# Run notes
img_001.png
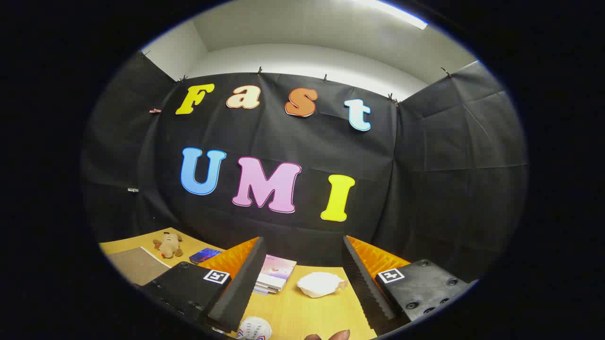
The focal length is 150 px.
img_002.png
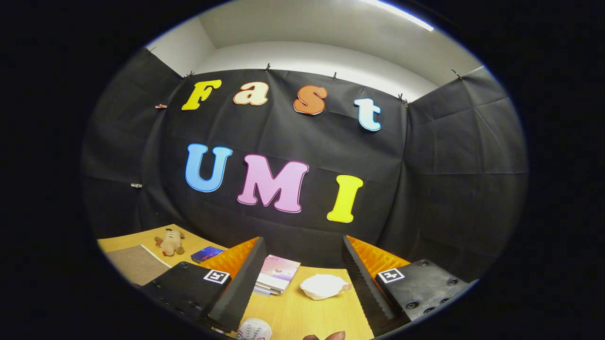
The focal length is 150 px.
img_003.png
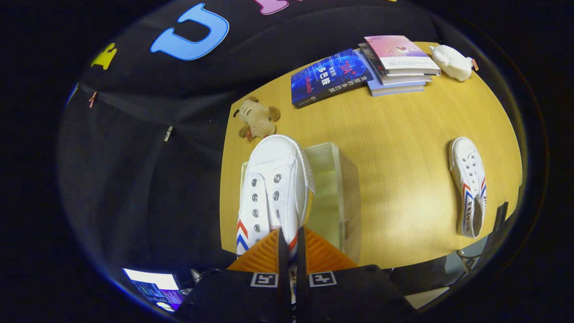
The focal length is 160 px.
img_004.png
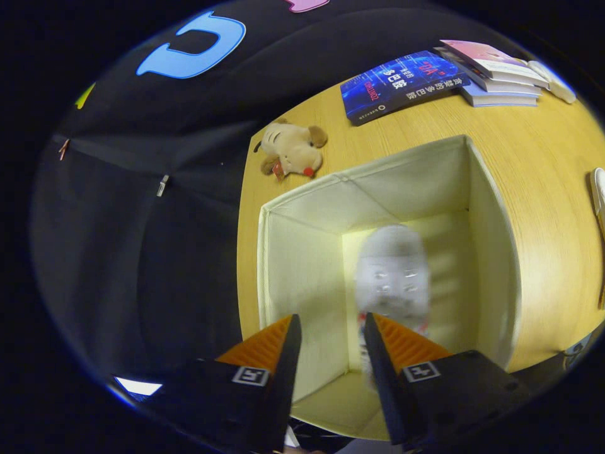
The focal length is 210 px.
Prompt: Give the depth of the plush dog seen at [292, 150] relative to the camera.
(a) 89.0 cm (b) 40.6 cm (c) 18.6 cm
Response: (b)

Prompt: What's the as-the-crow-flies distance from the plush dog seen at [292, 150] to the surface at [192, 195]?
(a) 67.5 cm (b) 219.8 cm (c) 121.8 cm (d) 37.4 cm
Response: (a)

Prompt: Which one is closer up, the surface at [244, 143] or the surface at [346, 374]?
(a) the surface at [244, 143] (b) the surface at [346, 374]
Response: (b)

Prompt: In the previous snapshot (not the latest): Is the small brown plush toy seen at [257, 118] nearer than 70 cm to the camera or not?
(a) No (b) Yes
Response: (b)

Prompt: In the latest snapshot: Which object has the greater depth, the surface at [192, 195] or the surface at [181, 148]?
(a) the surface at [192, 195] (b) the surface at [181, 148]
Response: (a)

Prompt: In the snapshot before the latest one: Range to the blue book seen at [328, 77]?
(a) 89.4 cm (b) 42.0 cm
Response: (b)

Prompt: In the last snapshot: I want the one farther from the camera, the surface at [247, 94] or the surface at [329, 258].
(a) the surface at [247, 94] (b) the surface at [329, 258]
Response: (a)

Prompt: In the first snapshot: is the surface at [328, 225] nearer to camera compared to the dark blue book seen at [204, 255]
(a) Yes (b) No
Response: (b)

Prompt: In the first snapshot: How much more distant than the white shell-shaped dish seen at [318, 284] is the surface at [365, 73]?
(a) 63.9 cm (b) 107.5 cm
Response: (a)

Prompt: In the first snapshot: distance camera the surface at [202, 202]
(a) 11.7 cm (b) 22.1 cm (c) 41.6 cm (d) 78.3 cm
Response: (d)

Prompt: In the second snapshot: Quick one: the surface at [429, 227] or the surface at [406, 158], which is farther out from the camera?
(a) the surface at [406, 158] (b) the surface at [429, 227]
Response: (a)

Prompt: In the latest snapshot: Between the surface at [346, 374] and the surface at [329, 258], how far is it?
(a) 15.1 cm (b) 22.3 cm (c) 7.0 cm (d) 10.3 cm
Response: (b)

